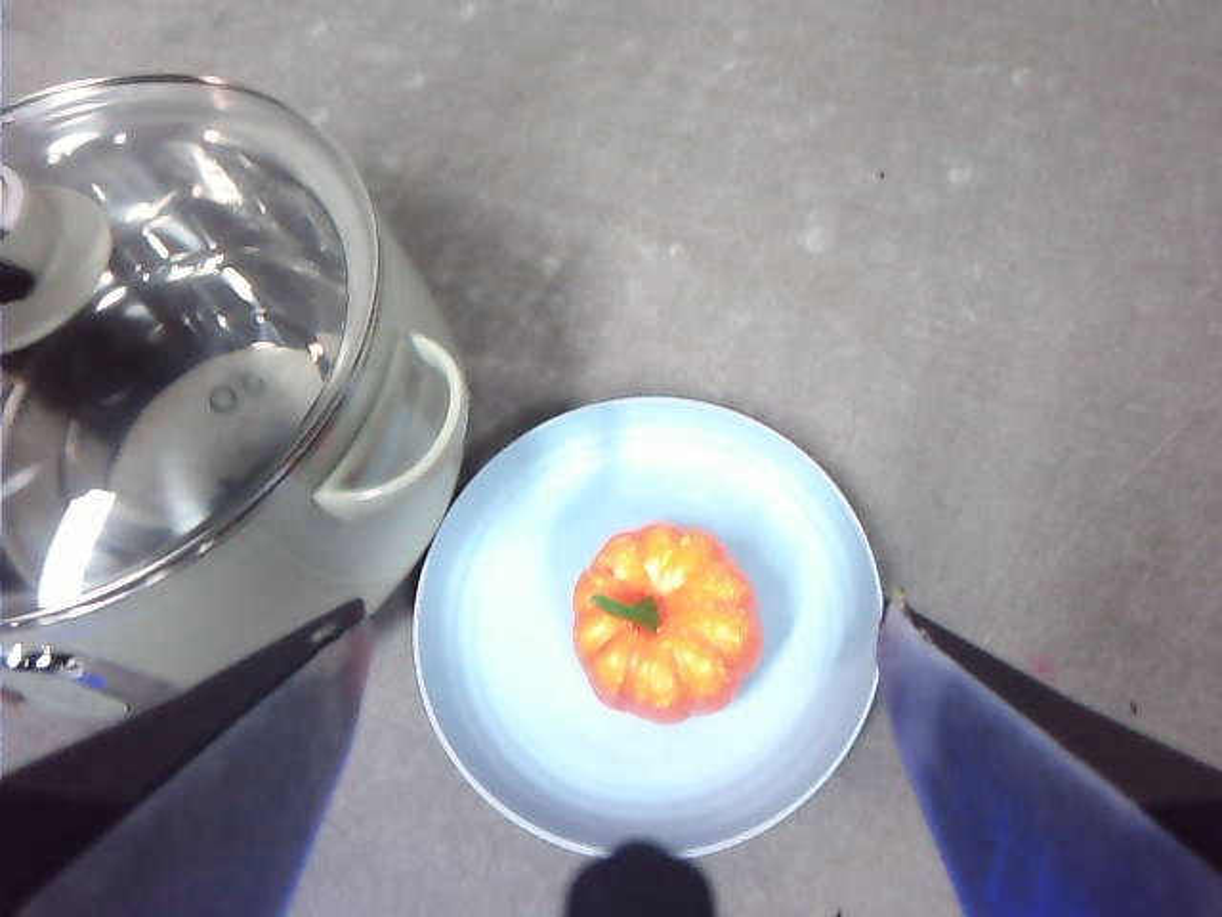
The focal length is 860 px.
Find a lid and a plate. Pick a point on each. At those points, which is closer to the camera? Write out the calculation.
Lid: pixel (184, 325), depth: about 43.5 cm
Plate: pixel (592, 774), depth: about 36.2 cm
Compare the depths: 36.2 < 43.5
Answer: plate
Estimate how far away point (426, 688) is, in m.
0.363
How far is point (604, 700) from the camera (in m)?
0.343
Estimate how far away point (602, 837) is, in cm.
33.9
